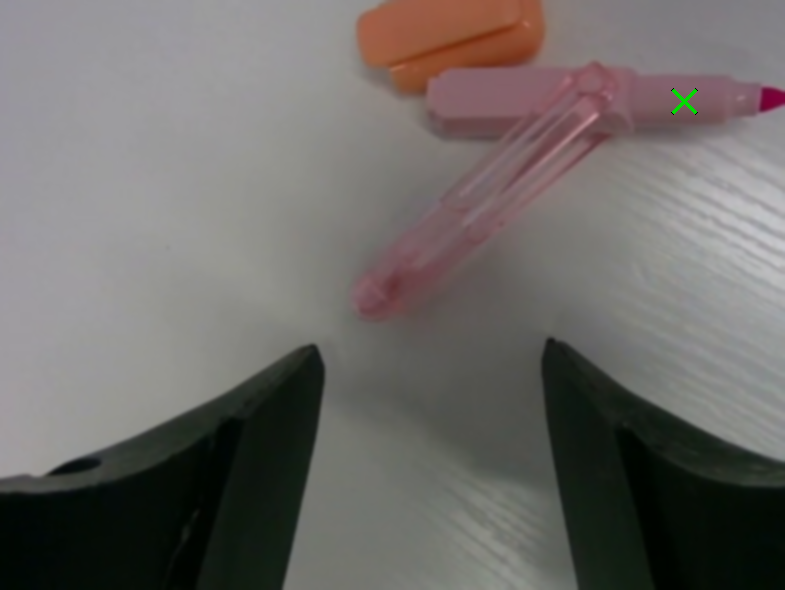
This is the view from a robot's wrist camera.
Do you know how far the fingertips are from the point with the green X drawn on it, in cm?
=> The gap is 8.6 centimeters.
